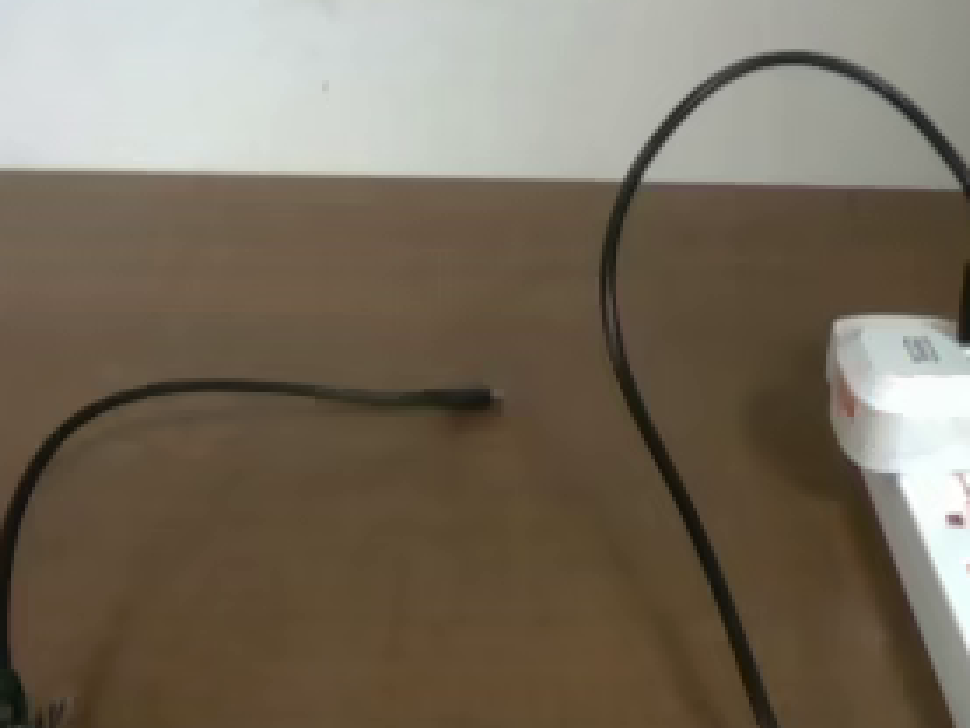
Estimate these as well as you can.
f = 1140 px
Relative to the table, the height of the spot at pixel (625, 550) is 0 in.
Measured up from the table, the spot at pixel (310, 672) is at 0 in.
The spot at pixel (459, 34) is 3 in above the table.
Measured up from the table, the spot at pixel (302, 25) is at 3 in.
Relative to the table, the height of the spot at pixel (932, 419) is 2 in.
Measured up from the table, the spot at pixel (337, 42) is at 3 in.
